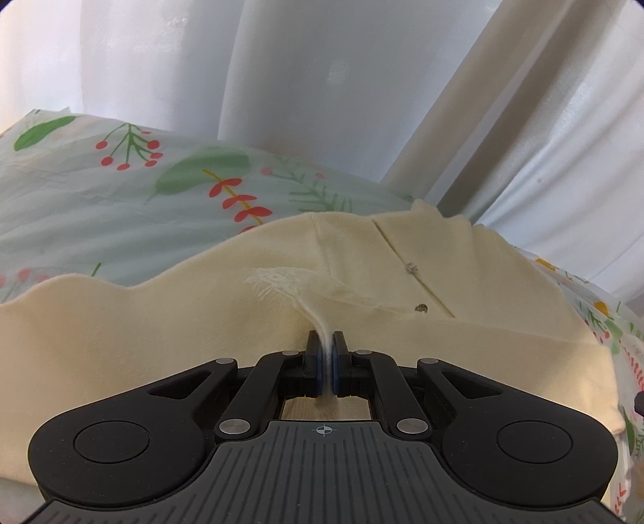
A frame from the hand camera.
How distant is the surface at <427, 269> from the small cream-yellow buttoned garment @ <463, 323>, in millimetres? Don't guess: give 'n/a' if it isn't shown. The distance is about 52 millimetres.
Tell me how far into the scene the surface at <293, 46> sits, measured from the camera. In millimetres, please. I'd say 200 millimetres.
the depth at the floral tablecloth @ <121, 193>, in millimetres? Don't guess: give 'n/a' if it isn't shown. Close to 185 millimetres.
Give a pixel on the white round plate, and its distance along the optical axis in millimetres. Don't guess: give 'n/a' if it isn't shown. n/a
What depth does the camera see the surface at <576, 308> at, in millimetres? Around 298 millimetres.
